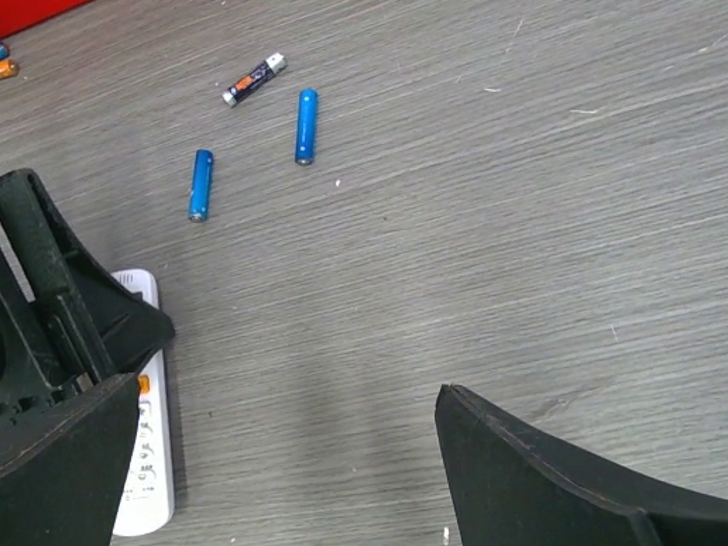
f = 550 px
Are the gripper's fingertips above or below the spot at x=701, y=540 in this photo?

The gripper's fingertips appear above the spot at x=701, y=540 in the photo.

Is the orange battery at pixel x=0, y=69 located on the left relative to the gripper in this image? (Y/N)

Y.

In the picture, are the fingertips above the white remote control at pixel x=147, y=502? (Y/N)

Y.

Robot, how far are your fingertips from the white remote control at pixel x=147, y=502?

The gap is 17.4 centimetres.

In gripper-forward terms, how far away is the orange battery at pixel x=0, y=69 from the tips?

Roughly 30.2 centimetres.

